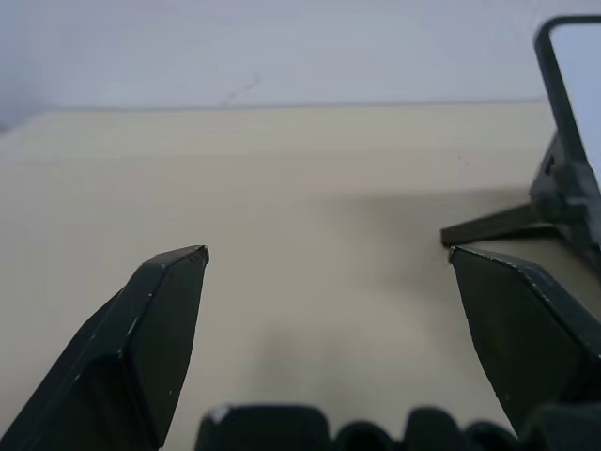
<question>How far are the surface at x=530, y=330 and the surface at x=189, y=323 from each other?</question>
<answer>Straight line: 7.1 centimetres.</answer>
<question>From the camera, how far is the surface at x=189, y=323?</question>
<answer>I'd say 8.5 centimetres.</answer>
<question>how far between the surface at x=578, y=241 and the surface at x=173, y=286</question>
<answer>I'd say 15.1 centimetres.</answer>
<question>Seen from the camera, which is farther off, the surface at x=106, y=319 or the surface at x=566, y=229?</question>
<answer>The surface at x=566, y=229 lies farther out.</answer>
